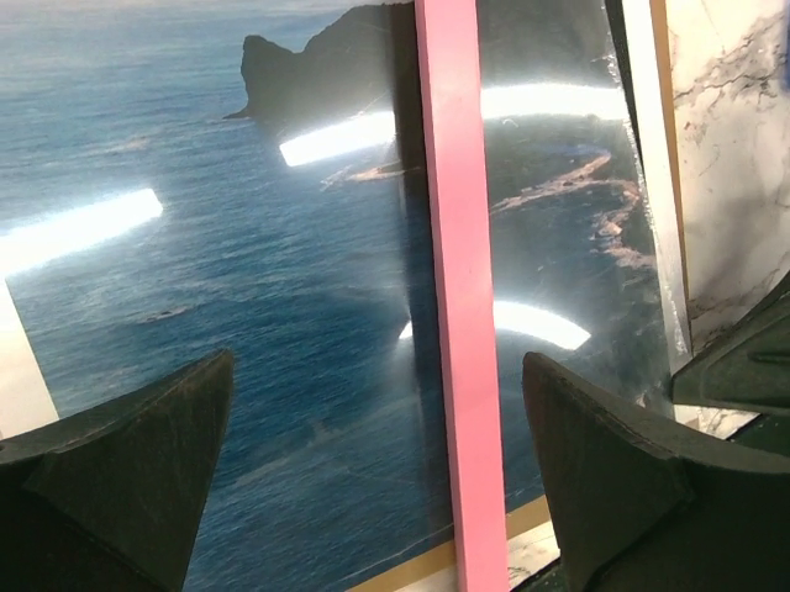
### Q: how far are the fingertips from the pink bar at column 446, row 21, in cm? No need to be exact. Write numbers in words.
Thirteen centimetres.

